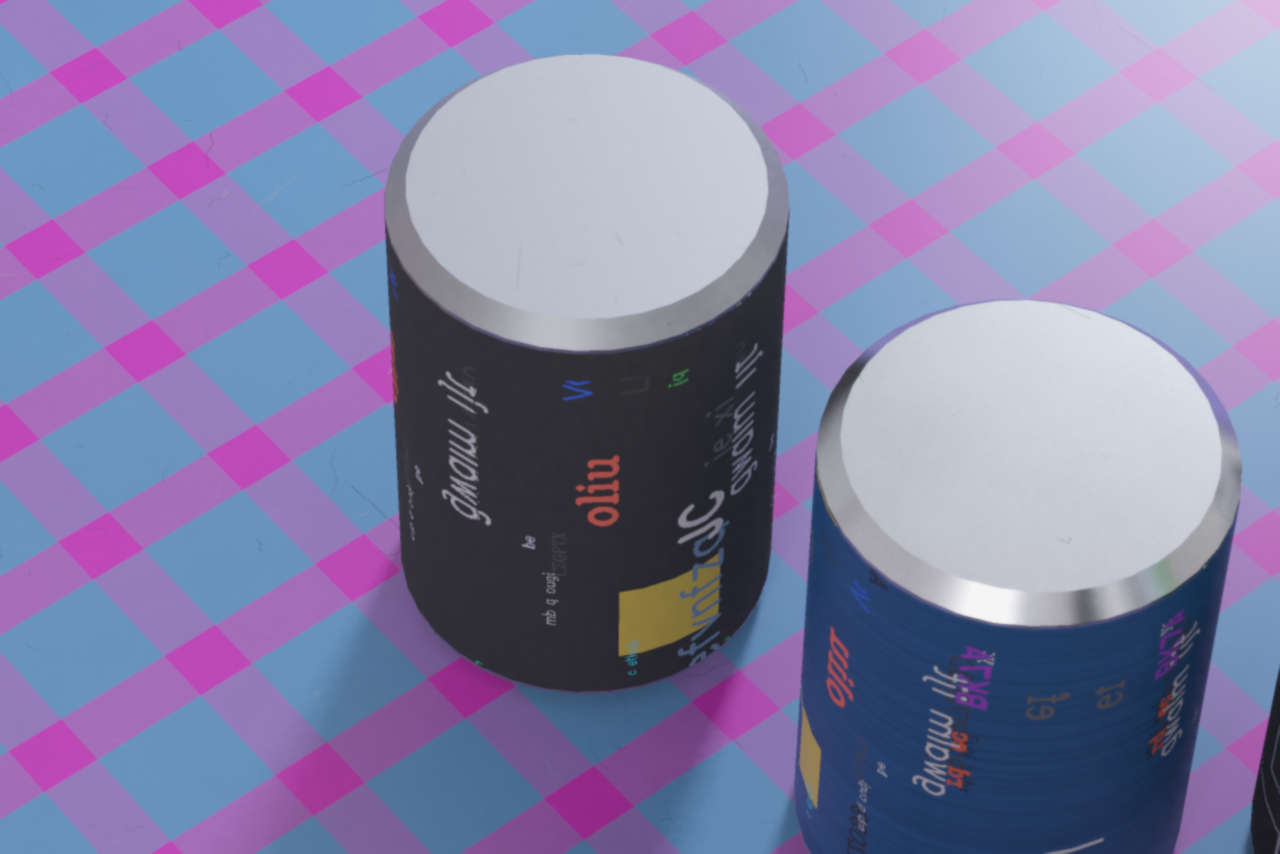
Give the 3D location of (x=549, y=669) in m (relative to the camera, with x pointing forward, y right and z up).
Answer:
(0.854, -0.018, -0.047)

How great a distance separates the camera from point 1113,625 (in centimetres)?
74.6

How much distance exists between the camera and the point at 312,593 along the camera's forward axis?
0.880m

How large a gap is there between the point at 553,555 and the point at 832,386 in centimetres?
11.1

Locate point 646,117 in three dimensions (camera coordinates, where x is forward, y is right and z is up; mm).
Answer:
(813, 1, 57)

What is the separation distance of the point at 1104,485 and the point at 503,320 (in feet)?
0.364

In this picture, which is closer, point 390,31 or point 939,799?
point 939,799

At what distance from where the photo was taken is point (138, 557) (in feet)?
2.905

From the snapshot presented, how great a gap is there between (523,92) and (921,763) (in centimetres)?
14.6

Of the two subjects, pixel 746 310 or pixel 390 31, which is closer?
pixel 746 310

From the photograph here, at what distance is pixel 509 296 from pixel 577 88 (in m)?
0.053

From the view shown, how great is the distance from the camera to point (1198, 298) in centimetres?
93.3

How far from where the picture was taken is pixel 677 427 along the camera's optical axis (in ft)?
2.637

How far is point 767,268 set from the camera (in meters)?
0.795

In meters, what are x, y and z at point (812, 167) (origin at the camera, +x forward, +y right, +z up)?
(0.957, 0.037, 0.056)

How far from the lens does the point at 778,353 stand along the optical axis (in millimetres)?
825

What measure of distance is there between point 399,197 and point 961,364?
0.108 metres

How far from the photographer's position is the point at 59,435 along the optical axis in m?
0.906

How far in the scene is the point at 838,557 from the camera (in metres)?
0.762

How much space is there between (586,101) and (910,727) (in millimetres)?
133
